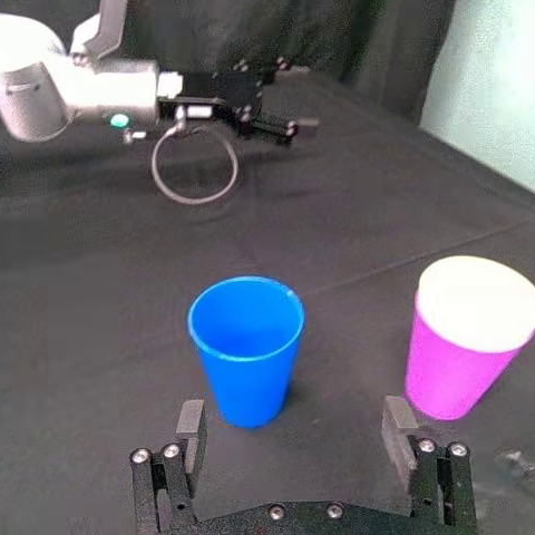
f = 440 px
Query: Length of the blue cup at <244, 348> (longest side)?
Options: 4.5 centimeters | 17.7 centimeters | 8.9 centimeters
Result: 8.9 centimeters
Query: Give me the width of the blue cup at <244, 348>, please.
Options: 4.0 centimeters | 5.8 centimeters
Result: 5.8 centimeters
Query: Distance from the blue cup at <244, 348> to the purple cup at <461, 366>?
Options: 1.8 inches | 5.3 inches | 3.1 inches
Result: 5.3 inches
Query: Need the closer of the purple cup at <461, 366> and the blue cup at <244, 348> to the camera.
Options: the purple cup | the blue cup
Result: the purple cup
